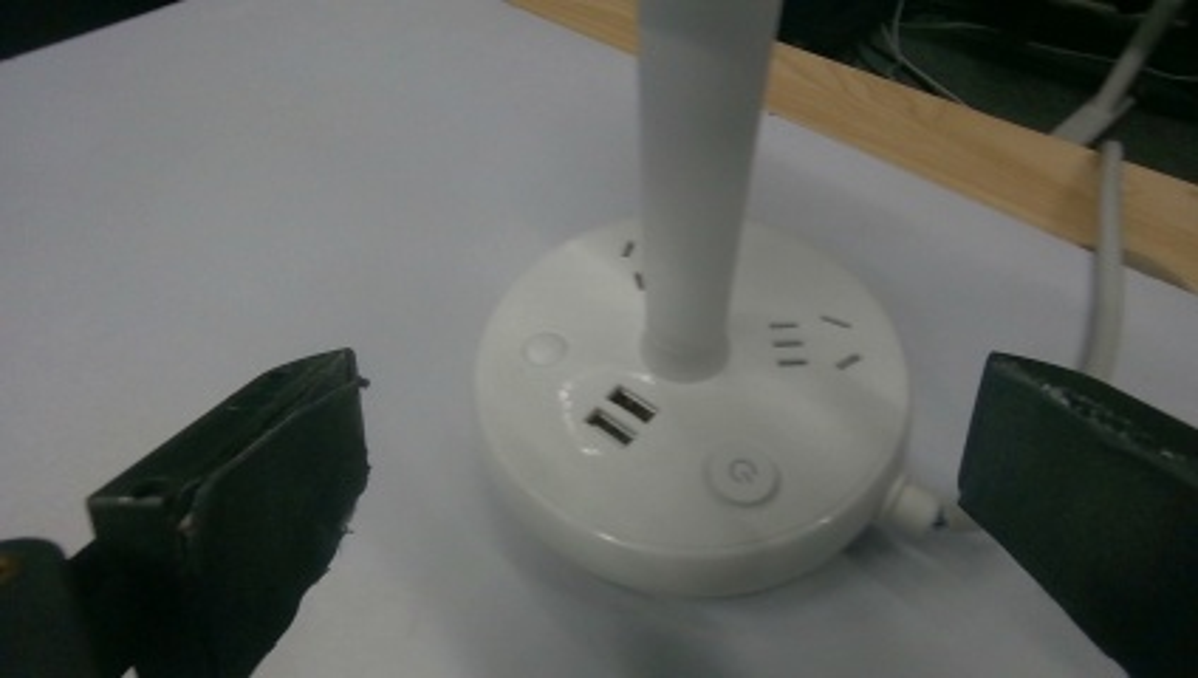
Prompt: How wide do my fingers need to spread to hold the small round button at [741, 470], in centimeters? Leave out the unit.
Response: 1.6

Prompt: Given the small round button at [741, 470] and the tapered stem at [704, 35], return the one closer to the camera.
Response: tapered stem

